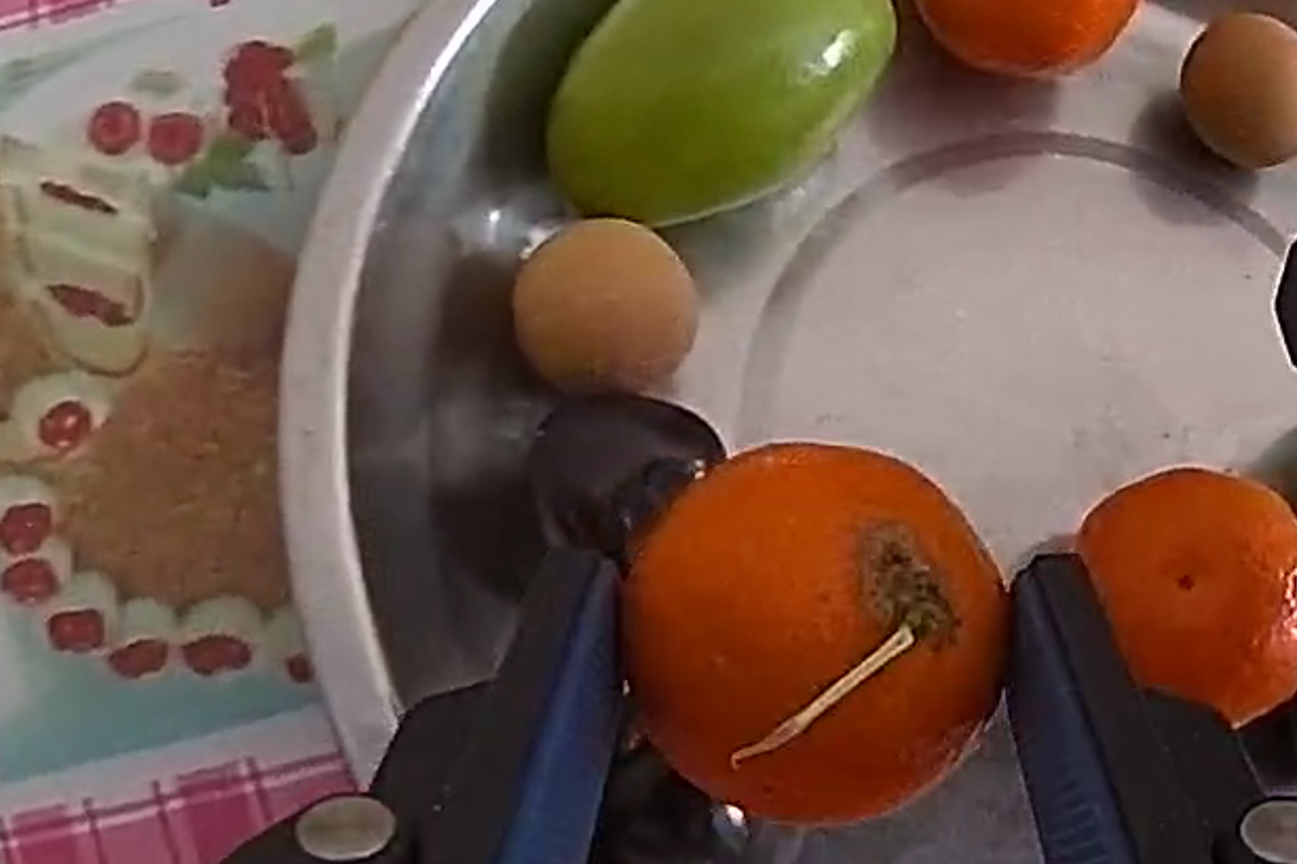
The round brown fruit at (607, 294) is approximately 2.5 centimeters in width.
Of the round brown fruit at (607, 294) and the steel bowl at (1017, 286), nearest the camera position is the round brown fruit.
